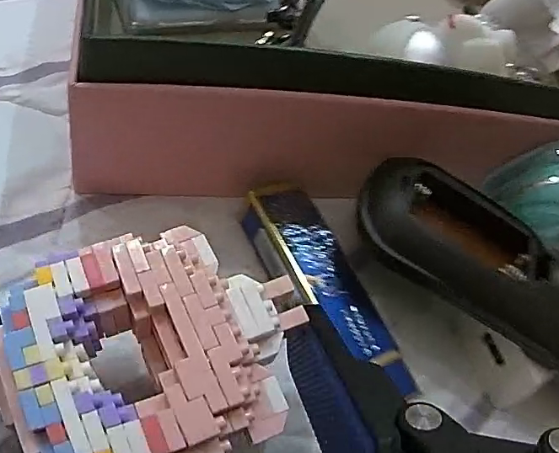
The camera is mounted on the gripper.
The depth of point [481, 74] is 15 cm.
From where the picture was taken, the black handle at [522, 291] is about 14 cm away.
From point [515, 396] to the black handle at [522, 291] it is 4 cm.
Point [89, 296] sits 10 cm from the camera.
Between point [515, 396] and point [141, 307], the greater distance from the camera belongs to point [515, 396].
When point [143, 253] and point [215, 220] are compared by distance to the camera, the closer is point [143, 253].
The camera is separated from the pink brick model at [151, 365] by 10 cm.
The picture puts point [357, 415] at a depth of 9 cm.
